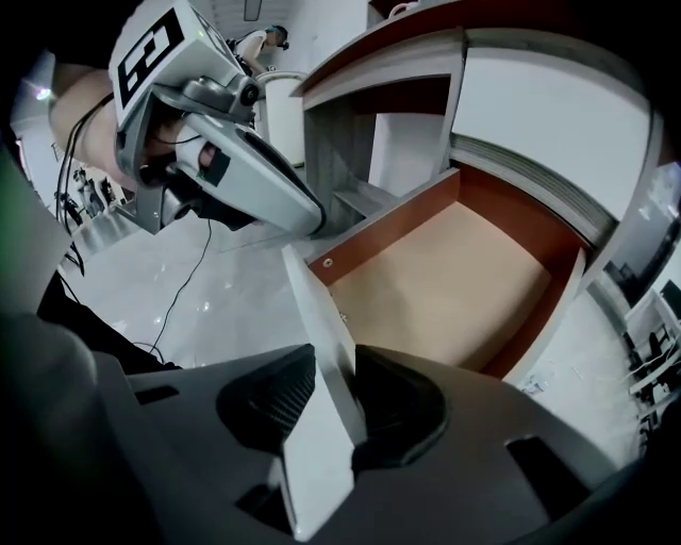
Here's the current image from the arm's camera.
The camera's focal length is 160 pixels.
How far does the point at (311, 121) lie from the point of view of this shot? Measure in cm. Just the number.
50.9
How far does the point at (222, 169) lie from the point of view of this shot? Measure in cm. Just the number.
6.4
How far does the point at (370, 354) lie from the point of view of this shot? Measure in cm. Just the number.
8.4
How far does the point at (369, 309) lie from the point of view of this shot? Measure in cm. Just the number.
15.7
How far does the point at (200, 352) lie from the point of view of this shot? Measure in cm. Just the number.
45.1
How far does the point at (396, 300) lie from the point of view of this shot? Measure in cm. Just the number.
15.3
